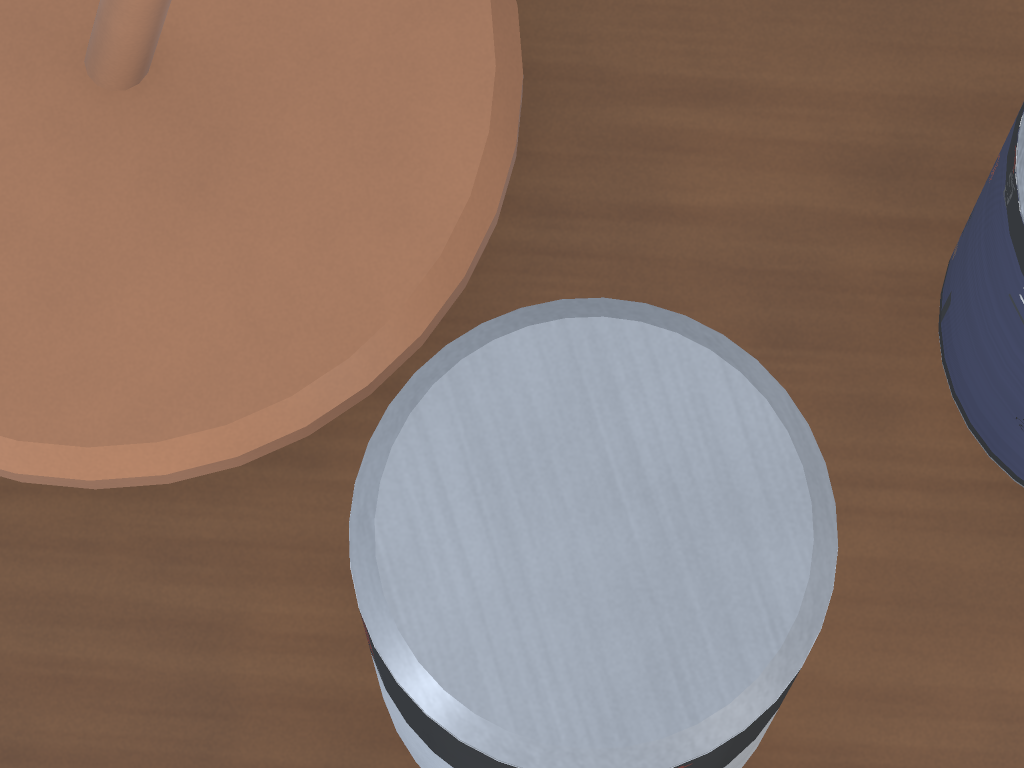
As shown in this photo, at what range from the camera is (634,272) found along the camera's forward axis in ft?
2.109

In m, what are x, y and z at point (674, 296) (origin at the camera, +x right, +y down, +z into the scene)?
(0.030, -0.016, 0.642)

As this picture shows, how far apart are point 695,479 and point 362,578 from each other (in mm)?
52

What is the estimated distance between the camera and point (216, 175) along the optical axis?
2.061 ft

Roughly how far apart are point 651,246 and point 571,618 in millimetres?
142

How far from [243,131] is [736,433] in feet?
0.477

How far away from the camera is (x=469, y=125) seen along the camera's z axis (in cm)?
63.0

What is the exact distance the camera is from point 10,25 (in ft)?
2.082

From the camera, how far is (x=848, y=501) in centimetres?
63.3

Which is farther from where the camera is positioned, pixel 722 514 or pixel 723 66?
pixel 723 66

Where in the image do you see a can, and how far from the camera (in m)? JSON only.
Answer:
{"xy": [590, 544], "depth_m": 0.519}

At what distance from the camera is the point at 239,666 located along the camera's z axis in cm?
62.6

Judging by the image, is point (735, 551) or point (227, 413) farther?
point (227, 413)

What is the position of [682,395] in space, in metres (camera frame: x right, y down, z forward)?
(0.026, 0.002, 0.525)

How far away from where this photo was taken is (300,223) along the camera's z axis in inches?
24.65

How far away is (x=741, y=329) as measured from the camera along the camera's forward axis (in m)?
0.640

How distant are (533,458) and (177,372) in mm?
117
